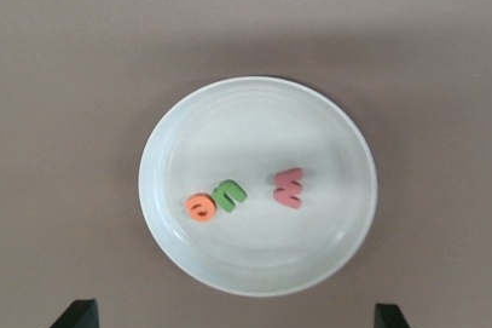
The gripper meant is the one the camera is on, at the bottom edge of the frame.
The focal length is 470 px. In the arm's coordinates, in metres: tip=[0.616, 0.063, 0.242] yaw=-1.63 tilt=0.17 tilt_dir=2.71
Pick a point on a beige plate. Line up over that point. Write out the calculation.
Beige plate: at (244, 122)
Going straight down, the gripper lands at: (274, 133)
Gap right in the picture ≈ -0.025 m
Gap up in the picture ≈ 0.010 m
Picture right, in the arm's axes = (cos(yaw), sin(yaw)) = (cos(-1.63), sin(-1.63)) = (-0.059, -0.998)
Picture up, in the arm's axes = (-sin(yaw), cos(yaw)) = (0.998, -0.059)
Move = gap right × picture right + gap up × picture up = -0.025 × (-0.059, -0.998) + 0.010 × (0.998, -0.059) = (0.011, 0.024) m
Goal = tip + move = (0.616, 0.063) + (0.011, 0.024) = (0.627, 0.087) m
Distance to move = √(0.011² + 0.024²) = 0.026 m
Lined up to begin with (within 0.02 m)? 0.026 ≥ 0.02, so no
